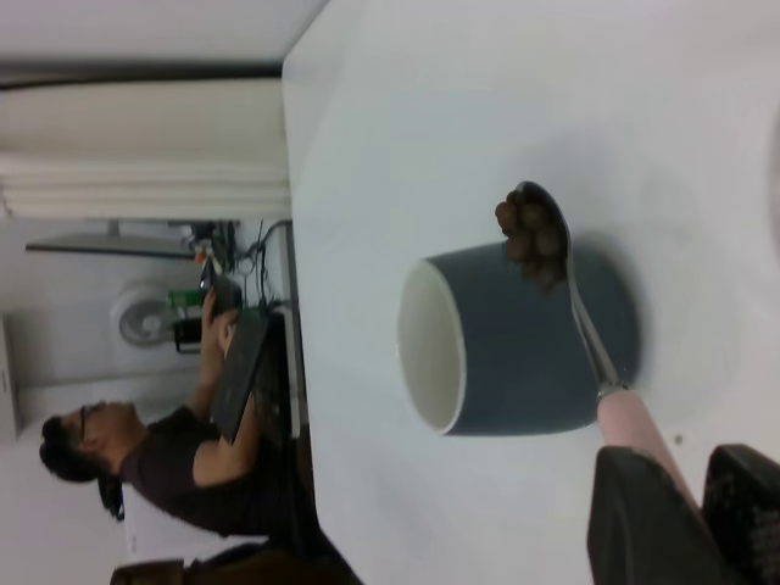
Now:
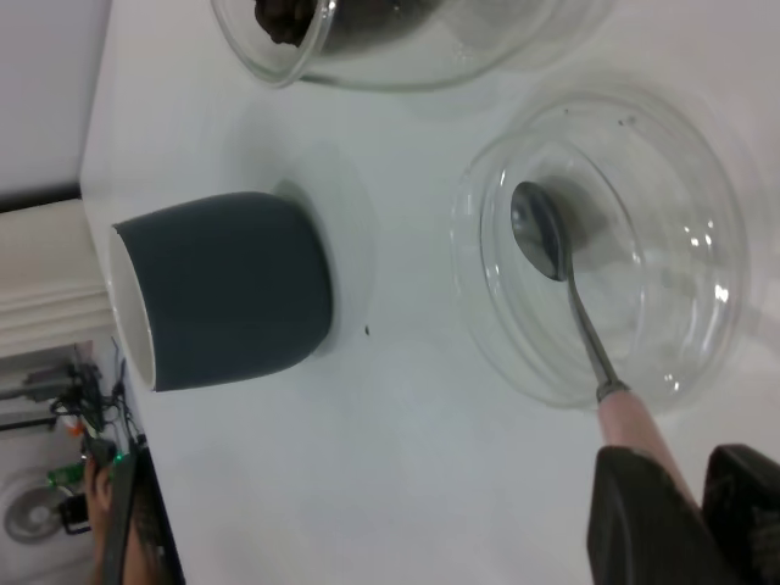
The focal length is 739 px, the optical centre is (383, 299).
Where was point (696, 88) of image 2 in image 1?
out of view
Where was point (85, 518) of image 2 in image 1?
[196, 342]
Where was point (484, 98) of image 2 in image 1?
out of view
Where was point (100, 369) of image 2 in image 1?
[240, 220]
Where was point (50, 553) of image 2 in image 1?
[156, 359]
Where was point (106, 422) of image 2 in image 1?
[239, 270]
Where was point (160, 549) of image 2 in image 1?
[274, 406]
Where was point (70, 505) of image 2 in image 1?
[185, 327]
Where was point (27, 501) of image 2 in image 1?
[143, 309]
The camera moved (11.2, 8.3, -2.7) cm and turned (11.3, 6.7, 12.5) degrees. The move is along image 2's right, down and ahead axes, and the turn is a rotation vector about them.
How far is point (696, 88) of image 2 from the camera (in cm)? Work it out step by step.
Match in image 1: out of view, so can't triangulate
Depth by eye ≈ 17.5 cm
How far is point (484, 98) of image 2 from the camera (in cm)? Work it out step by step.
Match in image 1: out of view, so can't triangulate
Depth by eye ≈ 23.9 cm
